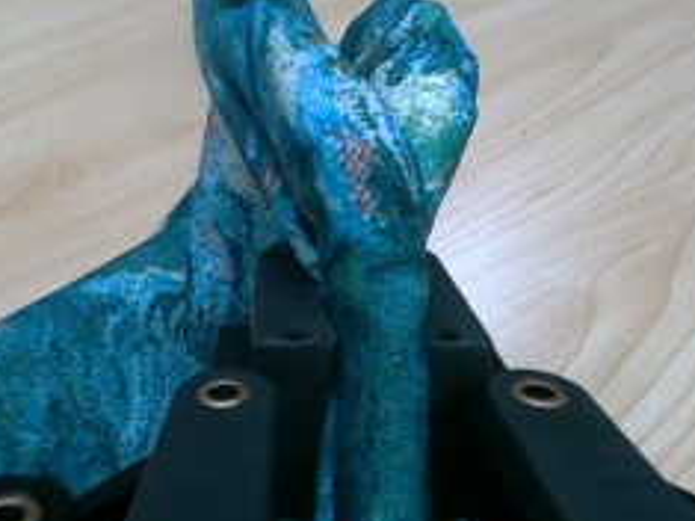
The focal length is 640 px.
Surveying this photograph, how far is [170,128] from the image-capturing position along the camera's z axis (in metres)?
0.281

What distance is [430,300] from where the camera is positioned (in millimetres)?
90

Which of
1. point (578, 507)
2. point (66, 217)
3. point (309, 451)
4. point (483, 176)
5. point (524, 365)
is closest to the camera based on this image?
point (578, 507)

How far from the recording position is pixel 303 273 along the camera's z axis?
3.83 inches

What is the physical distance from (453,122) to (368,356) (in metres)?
0.038

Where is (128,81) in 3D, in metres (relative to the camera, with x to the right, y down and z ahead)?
(-0.105, -0.085, 0.297)

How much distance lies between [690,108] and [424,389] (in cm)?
27.6

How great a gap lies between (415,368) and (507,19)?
11.64 inches

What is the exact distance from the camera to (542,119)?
0.294 m

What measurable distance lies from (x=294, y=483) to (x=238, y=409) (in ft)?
0.057

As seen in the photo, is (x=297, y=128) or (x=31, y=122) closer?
(x=297, y=128)

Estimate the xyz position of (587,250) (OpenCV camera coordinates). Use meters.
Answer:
(0.090, -0.004, 0.255)

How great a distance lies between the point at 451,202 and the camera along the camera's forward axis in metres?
0.265

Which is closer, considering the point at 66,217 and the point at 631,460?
the point at 631,460

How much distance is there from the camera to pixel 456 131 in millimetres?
98

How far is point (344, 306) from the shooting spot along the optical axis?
0.087 meters

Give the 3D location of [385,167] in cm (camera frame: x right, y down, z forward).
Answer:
(0.5, -1.3, 9.0)

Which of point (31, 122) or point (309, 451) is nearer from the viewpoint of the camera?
point (309, 451)

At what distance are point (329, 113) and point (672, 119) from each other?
257 mm

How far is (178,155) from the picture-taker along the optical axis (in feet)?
0.892

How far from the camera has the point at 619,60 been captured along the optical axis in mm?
320

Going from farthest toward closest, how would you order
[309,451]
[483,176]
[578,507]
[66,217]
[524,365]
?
1. [483,176]
2. [66,217]
3. [524,365]
4. [309,451]
5. [578,507]

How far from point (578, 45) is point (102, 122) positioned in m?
0.231
